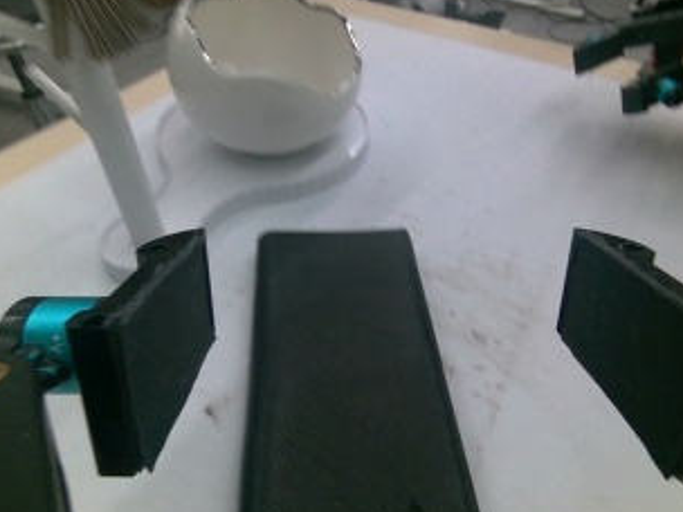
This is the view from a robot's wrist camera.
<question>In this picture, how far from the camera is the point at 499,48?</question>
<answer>0.569 m</answer>
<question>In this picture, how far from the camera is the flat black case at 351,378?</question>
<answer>0.228 m</answer>
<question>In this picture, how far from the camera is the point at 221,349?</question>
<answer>0.259 m</answer>
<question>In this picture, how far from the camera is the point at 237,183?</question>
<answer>0.338 m</answer>
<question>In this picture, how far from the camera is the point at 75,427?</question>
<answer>0.227 m</answer>
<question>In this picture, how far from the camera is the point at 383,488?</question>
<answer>0.194 m</answer>
